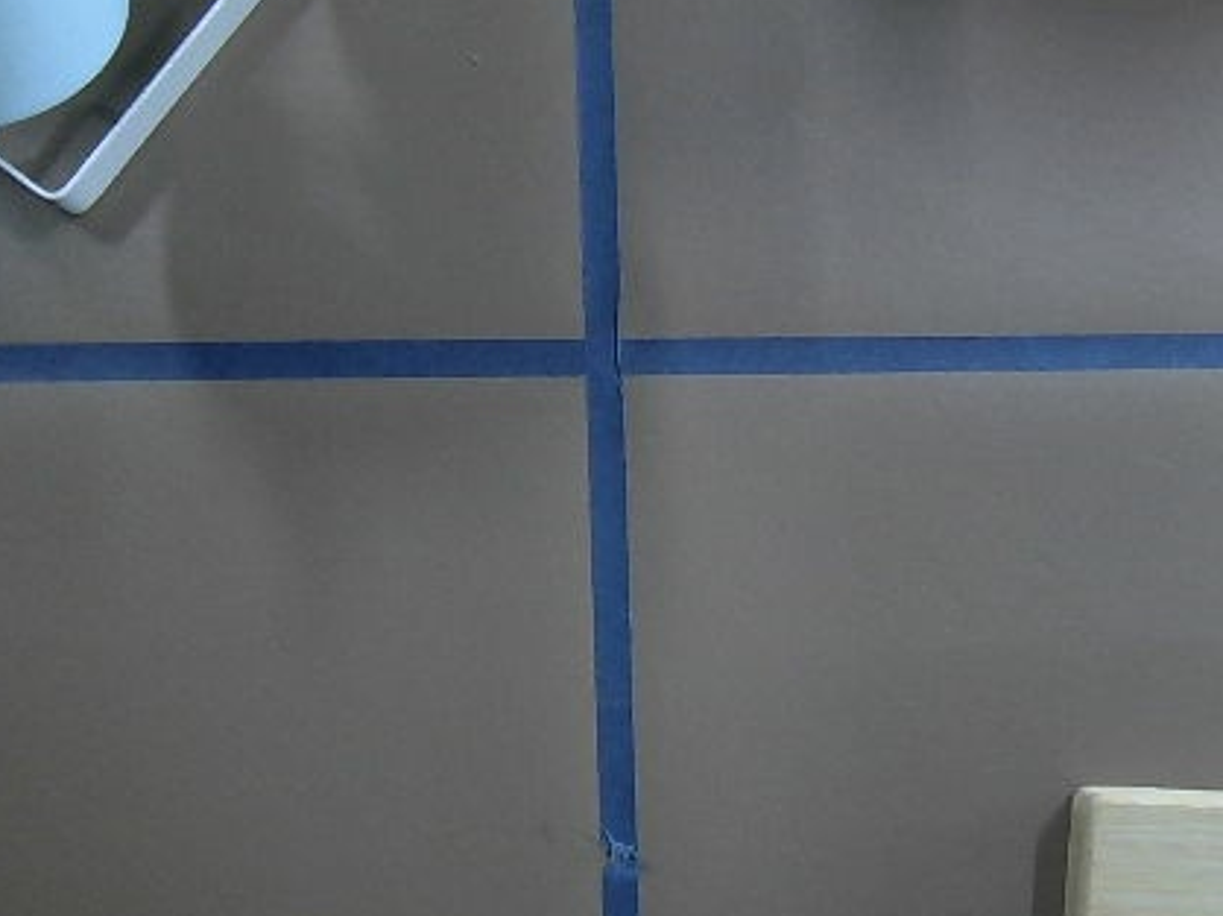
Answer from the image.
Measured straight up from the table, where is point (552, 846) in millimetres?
roughly 0 millimeters
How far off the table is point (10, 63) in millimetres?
roughly 96 millimeters
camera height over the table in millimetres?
roughly 373 millimeters
